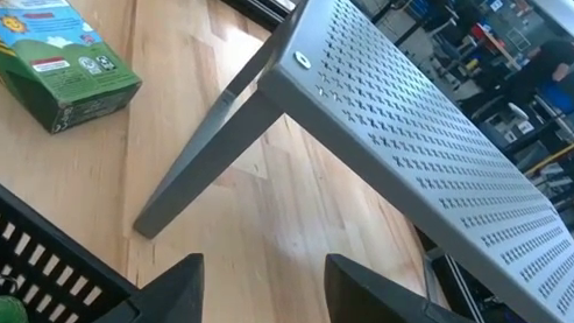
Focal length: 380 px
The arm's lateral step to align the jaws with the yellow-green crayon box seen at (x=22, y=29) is 141 mm left.
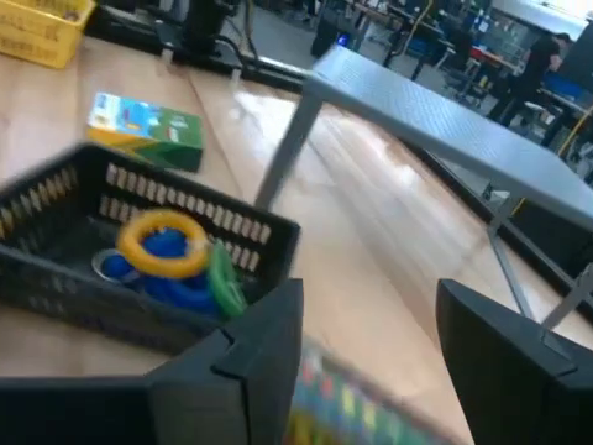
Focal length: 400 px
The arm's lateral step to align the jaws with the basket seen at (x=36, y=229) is 186 mm left.
